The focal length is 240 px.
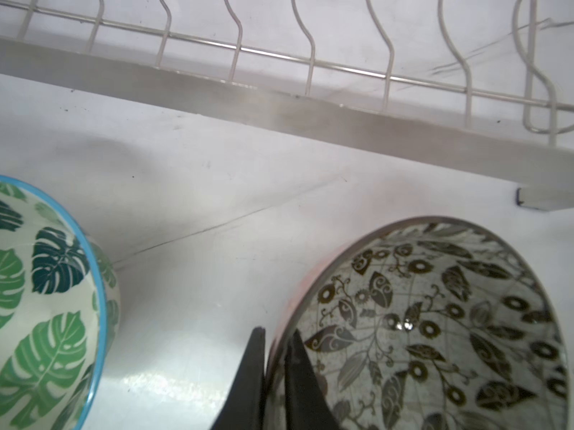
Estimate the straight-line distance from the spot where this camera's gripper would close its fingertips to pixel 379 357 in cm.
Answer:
6.4

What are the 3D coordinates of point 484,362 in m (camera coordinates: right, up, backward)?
(0.085, -0.060, -0.113)

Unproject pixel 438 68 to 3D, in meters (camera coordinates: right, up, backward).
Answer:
(0.099, 0.090, -0.159)

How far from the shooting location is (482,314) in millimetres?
111

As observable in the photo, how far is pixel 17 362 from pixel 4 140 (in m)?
0.132

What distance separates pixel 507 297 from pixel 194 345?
0.152 meters

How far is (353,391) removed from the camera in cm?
12.2

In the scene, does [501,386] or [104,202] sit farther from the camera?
[104,202]

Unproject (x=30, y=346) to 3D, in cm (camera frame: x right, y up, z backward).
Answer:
(-14.3, -6.9, -12.8)

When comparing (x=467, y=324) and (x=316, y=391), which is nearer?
(x=316, y=391)

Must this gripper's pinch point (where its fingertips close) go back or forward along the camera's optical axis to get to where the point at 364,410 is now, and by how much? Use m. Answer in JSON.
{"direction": "forward", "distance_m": 0.024}

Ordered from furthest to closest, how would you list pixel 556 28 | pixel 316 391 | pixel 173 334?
pixel 556 28, pixel 173 334, pixel 316 391

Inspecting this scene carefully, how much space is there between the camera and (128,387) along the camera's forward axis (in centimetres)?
13.7

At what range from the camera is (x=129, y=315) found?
0.463 feet

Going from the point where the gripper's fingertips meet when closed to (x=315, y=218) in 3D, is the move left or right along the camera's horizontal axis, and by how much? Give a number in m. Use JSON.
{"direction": "right", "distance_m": 0.024}

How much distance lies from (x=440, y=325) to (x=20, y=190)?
0.196 meters

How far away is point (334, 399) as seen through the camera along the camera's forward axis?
11.9 centimetres

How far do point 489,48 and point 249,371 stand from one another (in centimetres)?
22.5

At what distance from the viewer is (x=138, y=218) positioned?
14.6 cm

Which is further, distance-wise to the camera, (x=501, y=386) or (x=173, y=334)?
(x=173, y=334)

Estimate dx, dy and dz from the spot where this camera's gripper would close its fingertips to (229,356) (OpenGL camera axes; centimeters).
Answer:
(-2.7, -3.0, -4.4)

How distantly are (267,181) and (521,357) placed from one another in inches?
5.39

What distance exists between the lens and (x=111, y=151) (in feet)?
0.490

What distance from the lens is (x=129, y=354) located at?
0.139 meters

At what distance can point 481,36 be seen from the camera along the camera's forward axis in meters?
0.163

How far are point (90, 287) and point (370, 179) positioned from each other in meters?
0.175

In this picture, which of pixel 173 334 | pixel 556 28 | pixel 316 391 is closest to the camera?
pixel 316 391
